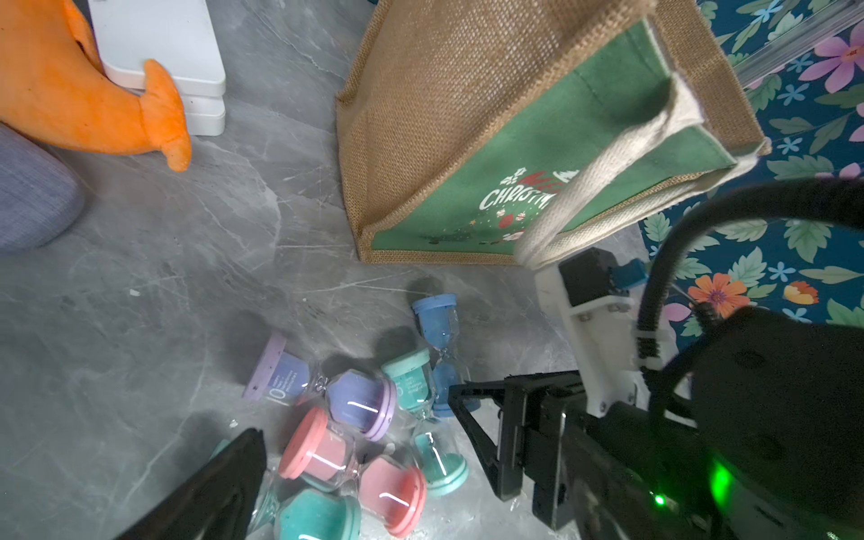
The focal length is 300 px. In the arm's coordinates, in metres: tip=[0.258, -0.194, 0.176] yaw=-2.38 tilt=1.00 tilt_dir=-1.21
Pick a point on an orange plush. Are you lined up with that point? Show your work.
Orange plush: pixel (64, 105)
Going straight down, the gripper lands at: (314, 428)
Gap right in the picture: about -0.164 m
Gap up in the picture: about 0.157 m
Picture right, in the arm's axes = (cos(yaw), sin(yaw)) = (cos(-2.38), sin(-2.38)) = (-0.724, -0.690)
Picture up, in the arm's axes = (-sin(yaw), cos(yaw)) = (0.690, -0.724)
Move = gap right * picture right + gap up * picture up = -0.164 * (-0.724, -0.690) + 0.157 * (0.690, -0.724) = (0.227, -0.001) m
Goal = tip + move = (0.258, -0.194) + (0.227, -0.001) = (0.485, -0.195) m
Distance to move = sqrt(0.227^2 + (-0.001)^2) = 0.227 m
Lined up (within 0.02 m)? 0.227 >= 0.02, so no
